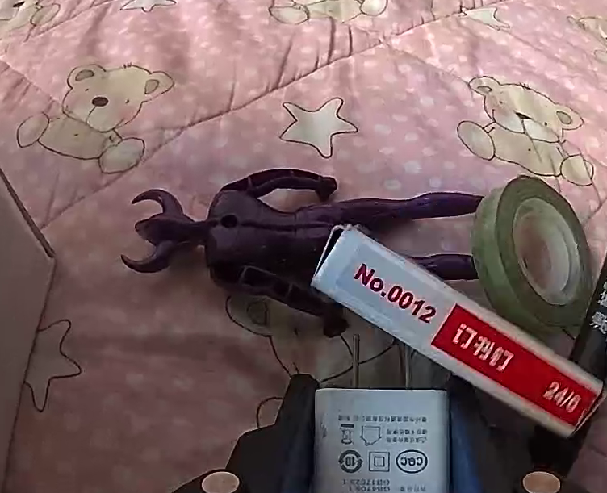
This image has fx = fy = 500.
Which one is farther, camera-wise: the point at (373,182) or the point at (516,259)? Return JSON.

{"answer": "point at (373,182)"}

Which one is farther, camera-wise: the point at (210,118) or the point at (531,366)? Return JSON.

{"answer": "point at (210,118)"}

What's the distance from my viewpoint to the point at (27,235) in inches? Return JSON.

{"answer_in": 4.8}

Distance of the point at (146,485) from the lens in inches? Return JSON.

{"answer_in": 4.4}

How far from the camera would you say the point at (14,299) is in inches? Return JSON.

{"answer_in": 4.6}

